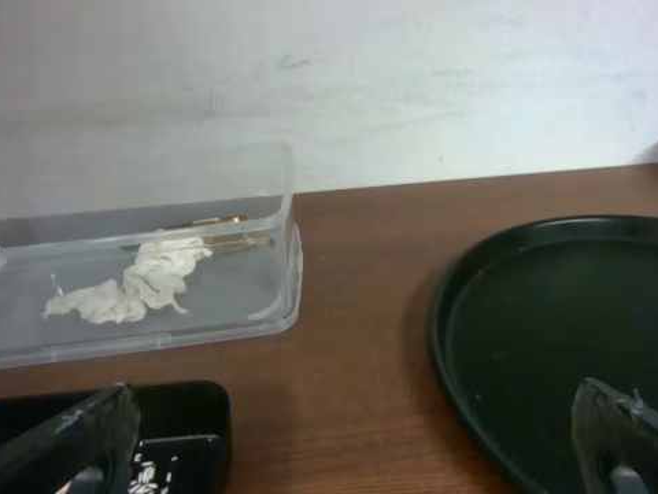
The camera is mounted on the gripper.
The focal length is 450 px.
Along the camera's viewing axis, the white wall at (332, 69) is 0.558 m out.
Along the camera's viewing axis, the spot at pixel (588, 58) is 0.547 m out.
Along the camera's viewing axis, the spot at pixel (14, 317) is 0.386 m out.
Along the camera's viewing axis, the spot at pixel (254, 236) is 0.329 m out.
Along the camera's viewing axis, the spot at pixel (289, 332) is 0.382 m out.
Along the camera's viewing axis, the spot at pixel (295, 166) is 0.619 m out.
